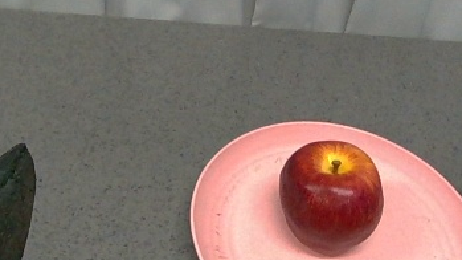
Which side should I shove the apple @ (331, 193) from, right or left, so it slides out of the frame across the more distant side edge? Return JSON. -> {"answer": "right"}
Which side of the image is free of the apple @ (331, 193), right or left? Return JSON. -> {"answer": "left"}
